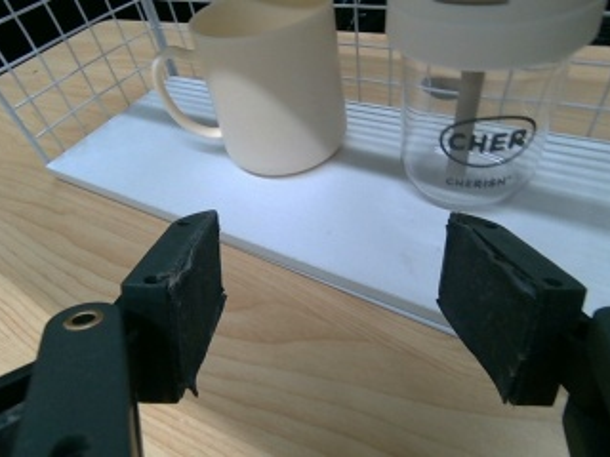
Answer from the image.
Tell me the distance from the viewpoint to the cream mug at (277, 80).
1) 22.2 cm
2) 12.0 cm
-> 1) 22.2 cm
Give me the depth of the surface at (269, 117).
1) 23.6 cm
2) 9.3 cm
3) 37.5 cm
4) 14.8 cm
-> 1) 23.6 cm
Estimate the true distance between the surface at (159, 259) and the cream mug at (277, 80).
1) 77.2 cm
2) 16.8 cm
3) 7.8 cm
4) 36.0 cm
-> 2) 16.8 cm
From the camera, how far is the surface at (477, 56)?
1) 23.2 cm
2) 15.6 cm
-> 2) 15.6 cm
